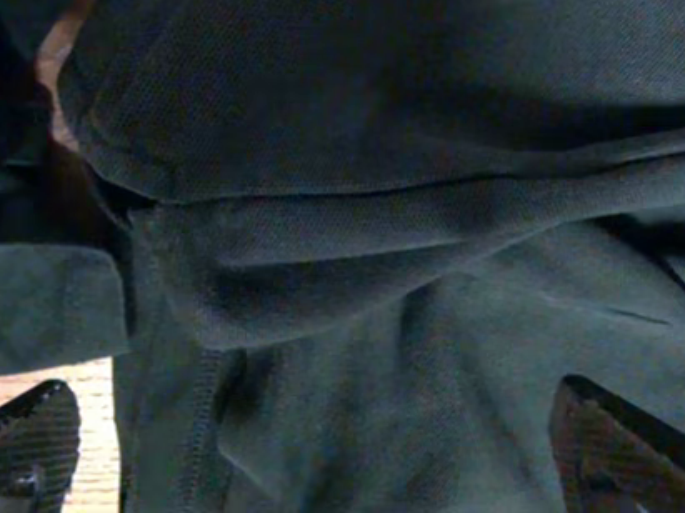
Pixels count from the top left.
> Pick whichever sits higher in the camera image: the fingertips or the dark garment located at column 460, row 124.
the dark garment located at column 460, row 124
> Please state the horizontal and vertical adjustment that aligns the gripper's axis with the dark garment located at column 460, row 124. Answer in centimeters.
right 3.7 centimetres, up 3.5 centimetres
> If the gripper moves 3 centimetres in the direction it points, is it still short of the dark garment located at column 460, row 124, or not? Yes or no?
yes
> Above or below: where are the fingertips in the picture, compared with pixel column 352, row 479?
above
